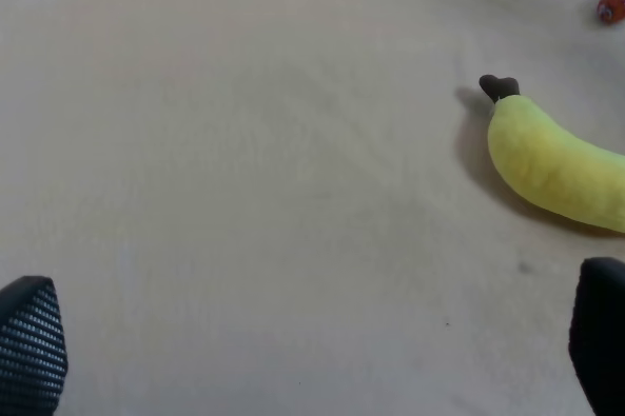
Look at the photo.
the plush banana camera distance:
388 millimetres
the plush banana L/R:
Right
